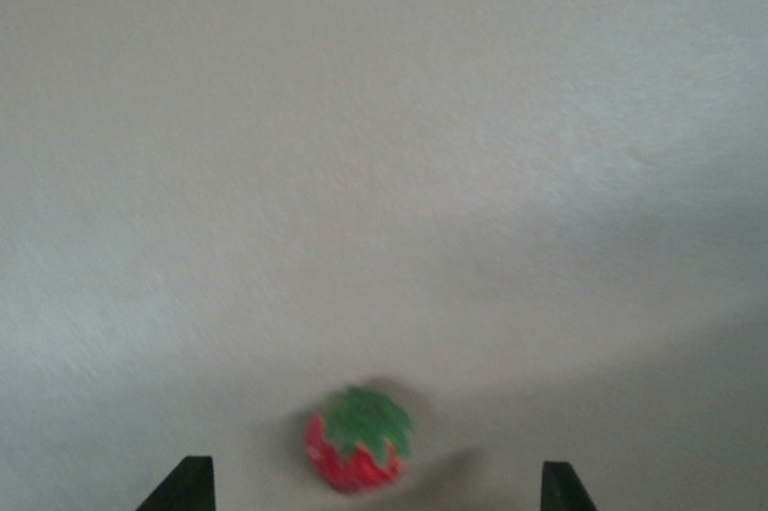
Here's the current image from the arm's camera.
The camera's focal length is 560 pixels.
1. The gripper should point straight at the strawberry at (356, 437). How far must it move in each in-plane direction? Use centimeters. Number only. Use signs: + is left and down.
(+0.7, -1.4)
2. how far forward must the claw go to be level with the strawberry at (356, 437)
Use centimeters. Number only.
0.8
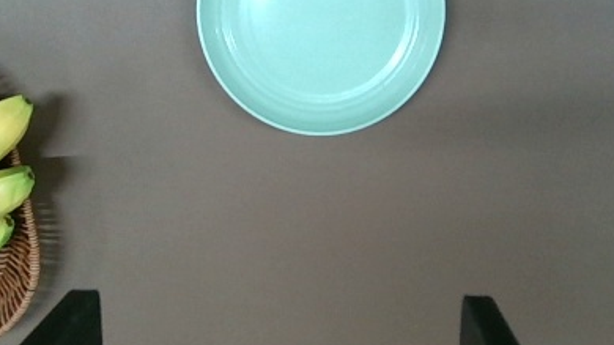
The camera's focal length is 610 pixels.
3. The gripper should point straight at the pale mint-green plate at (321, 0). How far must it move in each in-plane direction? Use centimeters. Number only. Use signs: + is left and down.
(-1.0, -11.2)
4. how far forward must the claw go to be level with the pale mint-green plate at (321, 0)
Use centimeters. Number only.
35.2
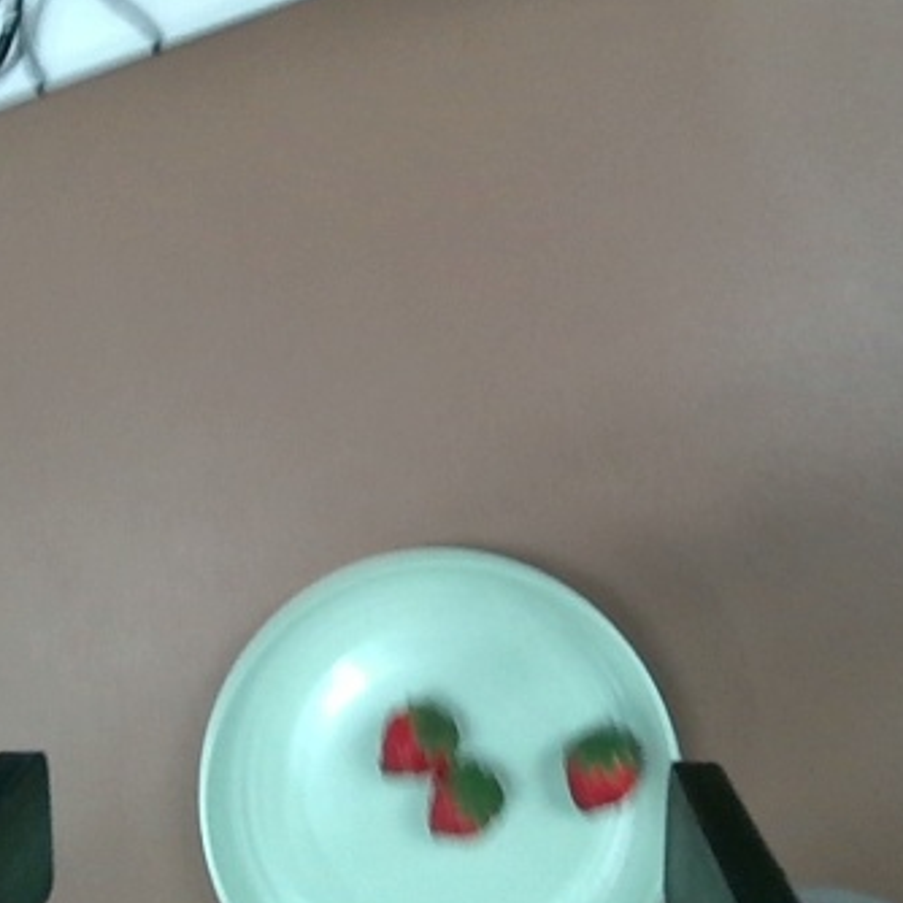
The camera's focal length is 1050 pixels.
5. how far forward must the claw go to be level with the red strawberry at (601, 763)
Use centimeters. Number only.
25.6
